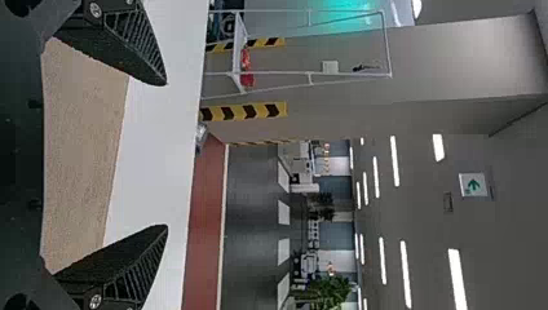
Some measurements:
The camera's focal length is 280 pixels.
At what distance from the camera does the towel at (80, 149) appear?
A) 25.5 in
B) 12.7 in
B
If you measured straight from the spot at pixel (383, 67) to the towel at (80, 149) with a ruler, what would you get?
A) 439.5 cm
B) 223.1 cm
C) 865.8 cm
B
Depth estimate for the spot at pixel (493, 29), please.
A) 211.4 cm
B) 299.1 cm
A
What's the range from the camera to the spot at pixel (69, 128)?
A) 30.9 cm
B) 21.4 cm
A
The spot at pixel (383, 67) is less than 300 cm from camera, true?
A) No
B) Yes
B
